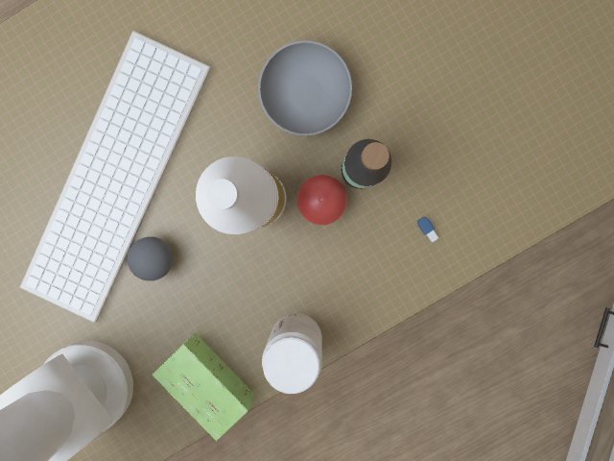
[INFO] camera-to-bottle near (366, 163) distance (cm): 61.4
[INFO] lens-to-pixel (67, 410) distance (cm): 69.7
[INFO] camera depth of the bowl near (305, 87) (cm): 83.7
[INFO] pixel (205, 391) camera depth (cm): 79.2
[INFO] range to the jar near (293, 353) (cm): 70.4
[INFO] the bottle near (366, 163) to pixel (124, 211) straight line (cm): 41.8
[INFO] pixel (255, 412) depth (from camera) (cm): 165.5
